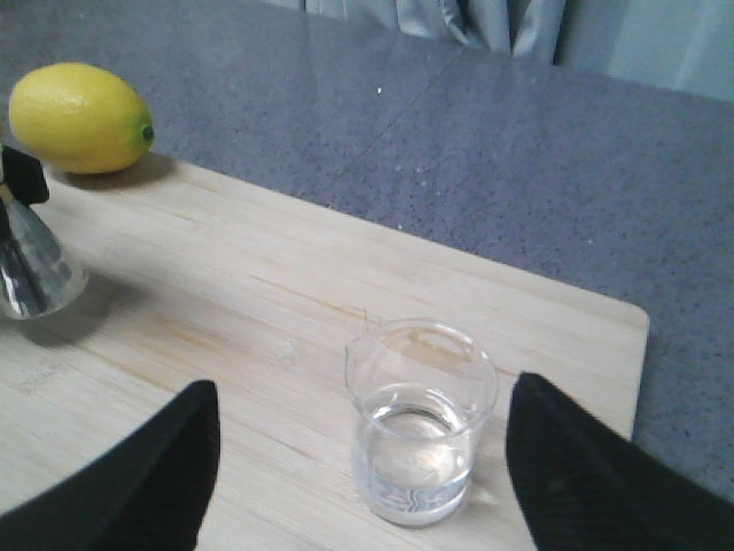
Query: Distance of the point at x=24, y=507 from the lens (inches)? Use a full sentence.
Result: In camera coordinates, the point at x=24, y=507 has a depth of 2.8in.
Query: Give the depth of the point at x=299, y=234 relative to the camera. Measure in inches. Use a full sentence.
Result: The depth of the point at x=299, y=234 is 12.8in.
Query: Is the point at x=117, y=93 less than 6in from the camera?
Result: No.
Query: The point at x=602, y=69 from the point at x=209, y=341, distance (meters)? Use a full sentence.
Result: The segment joining the point at x=602, y=69 and the point at x=209, y=341 has a length of 0.482m.
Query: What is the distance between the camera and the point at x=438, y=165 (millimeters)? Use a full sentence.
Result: The z-distance from the camera to the point at x=438, y=165 is 419mm.
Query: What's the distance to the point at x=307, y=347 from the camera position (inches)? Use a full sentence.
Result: Along the camera's viewing axis, the point at x=307, y=347 is 10.3in out.
